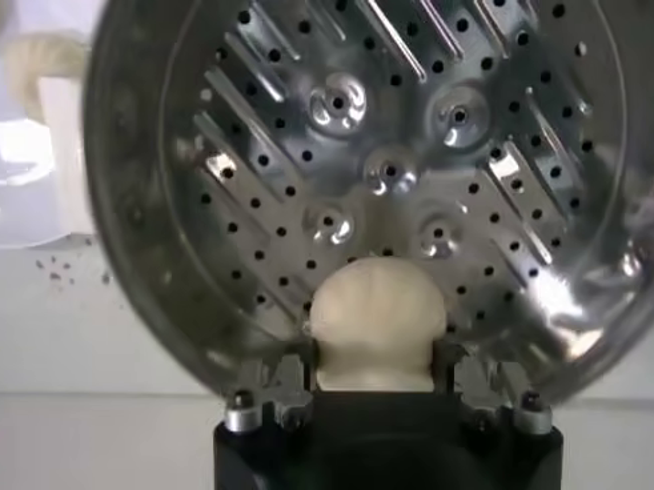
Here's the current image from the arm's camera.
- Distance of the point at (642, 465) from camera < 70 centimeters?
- Yep.
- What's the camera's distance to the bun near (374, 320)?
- 22.6 centimeters from the camera.
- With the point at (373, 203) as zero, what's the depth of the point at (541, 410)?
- Roughly -13.6 centimeters.
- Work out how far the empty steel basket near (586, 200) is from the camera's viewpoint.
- I'd estimate 26.7 centimeters.
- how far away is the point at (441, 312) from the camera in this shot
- It's roughly 23.4 centimeters from the lens.
